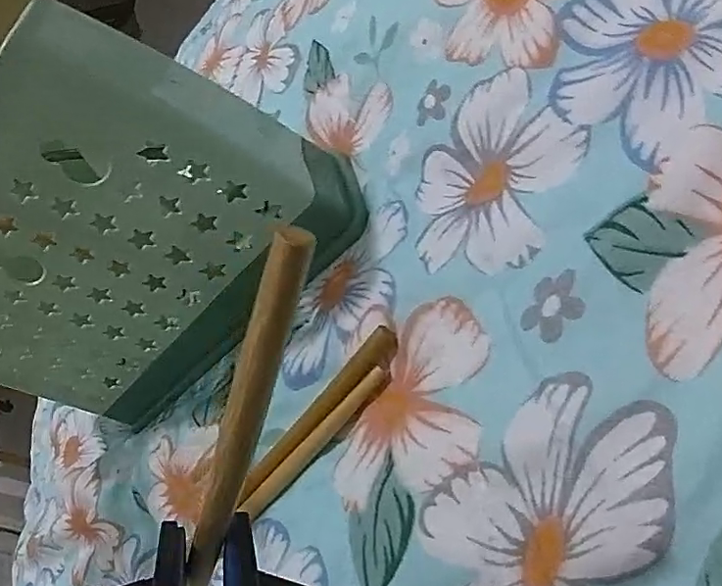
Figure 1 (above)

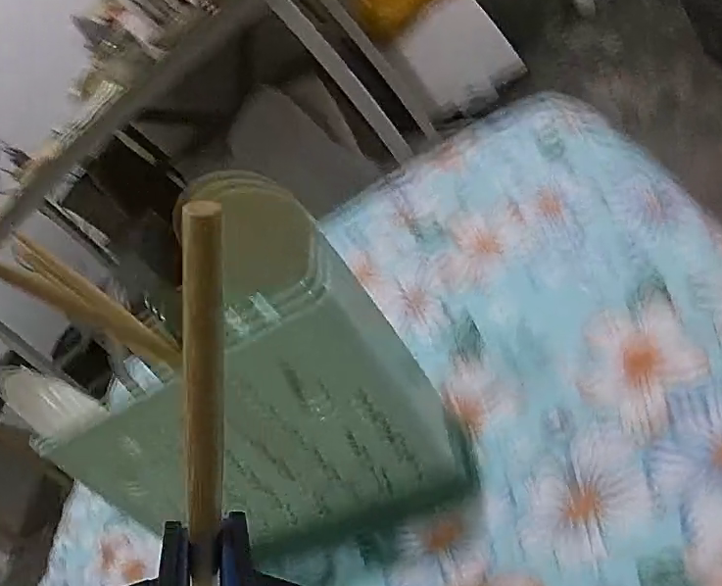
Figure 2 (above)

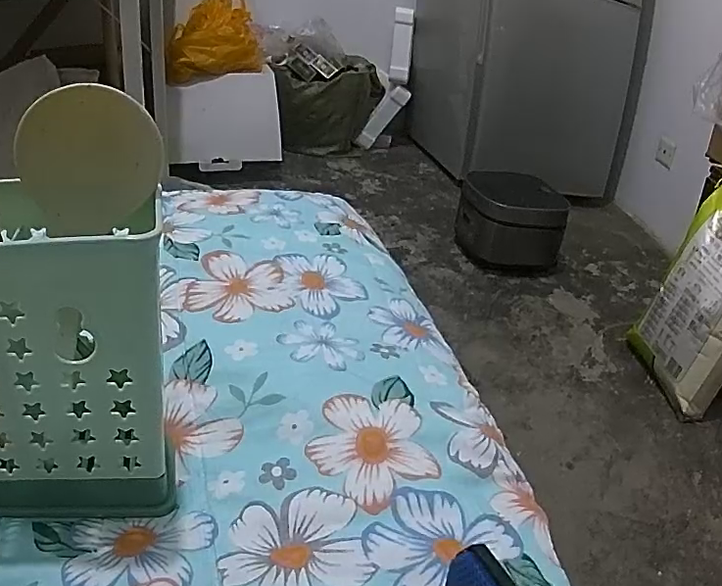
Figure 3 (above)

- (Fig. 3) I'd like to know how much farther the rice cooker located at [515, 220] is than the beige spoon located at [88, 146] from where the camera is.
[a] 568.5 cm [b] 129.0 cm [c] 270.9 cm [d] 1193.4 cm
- b
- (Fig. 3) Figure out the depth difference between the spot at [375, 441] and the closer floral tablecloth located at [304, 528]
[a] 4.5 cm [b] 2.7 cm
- a
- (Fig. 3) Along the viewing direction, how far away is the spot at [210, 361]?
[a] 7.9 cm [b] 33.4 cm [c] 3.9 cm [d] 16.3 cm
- b
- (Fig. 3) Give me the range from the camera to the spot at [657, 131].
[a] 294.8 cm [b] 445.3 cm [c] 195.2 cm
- c
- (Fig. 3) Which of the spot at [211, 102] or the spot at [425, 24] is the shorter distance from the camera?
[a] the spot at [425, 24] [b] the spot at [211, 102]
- b
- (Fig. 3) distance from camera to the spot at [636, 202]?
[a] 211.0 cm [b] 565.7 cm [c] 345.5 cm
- a
